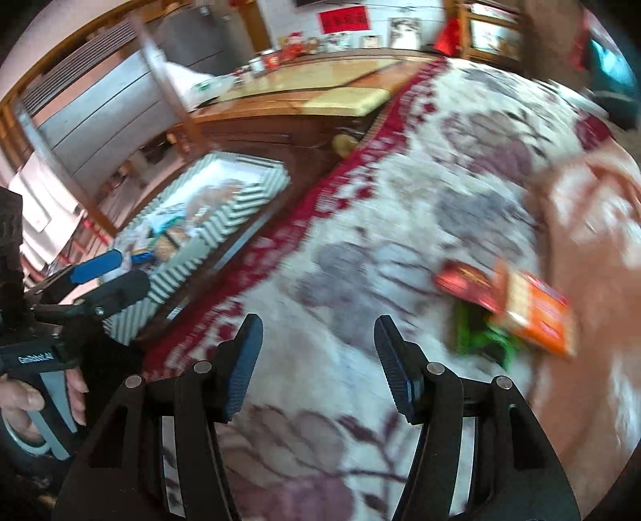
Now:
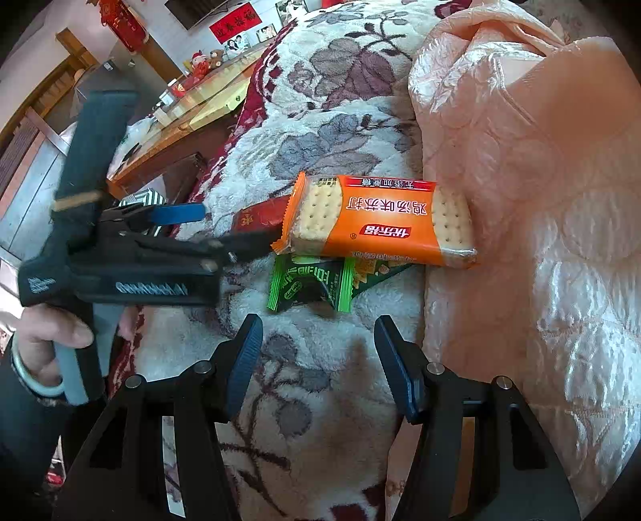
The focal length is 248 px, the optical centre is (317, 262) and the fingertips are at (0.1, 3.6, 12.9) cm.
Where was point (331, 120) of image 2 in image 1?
[488, 194]
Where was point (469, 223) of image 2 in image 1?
[577, 335]
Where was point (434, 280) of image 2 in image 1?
[546, 362]
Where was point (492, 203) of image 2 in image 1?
[591, 327]
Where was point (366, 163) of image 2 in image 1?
[514, 253]
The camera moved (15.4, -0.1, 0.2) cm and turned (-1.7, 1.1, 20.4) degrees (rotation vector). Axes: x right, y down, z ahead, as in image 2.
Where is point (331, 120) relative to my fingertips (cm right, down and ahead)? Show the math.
Match in image 1: (488, 194)
Lens distortion: too large to triangulate
Estimated depth ≈ 25.8 cm
Right of the camera ≈ 1.7 cm
Down from the camera ≈ -16.7 cm
From the fingertips = (right, down, depth) - fingertips = (1.7, -16.7, 25.8) - (0.1, 3.6, 12.9) = (1.6, -20.3, 12.9) cm
Between the fingers? no
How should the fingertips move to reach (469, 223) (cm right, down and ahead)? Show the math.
Match in image 1: (577, 335)
Lens distortion: too large to triangulate
Estimated depth ≈ 12.1 cm
Right of the camera ≈ 8.7 cm
Down from the camera ≈ -2.2 cm
From the fingertips = (right, down, depth) - fingertips = (8.7, -2.2, 12.1) - (0.1, 3.6, 12.9) = (8.6, -5.8, -0.8) cm
Between the fingers? no
